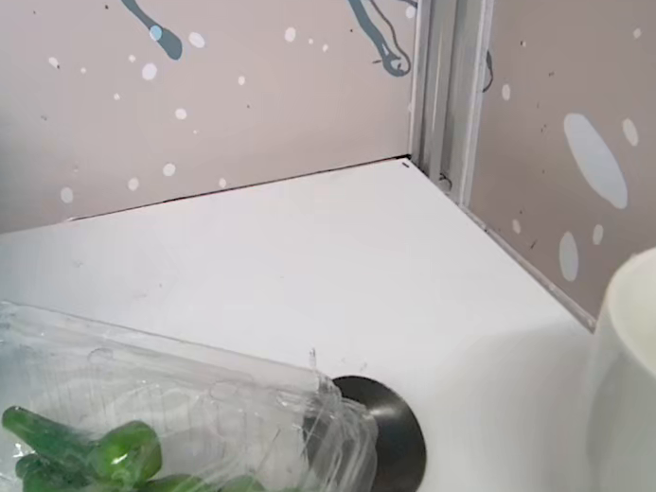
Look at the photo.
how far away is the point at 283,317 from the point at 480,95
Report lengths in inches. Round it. 10 in.
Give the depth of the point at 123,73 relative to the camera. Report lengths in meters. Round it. 0.46 m.
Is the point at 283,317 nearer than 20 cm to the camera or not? Nope.
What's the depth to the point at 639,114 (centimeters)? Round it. 39 cm.
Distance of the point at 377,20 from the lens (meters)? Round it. 0.51 m.
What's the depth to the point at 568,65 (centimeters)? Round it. 43 cm.
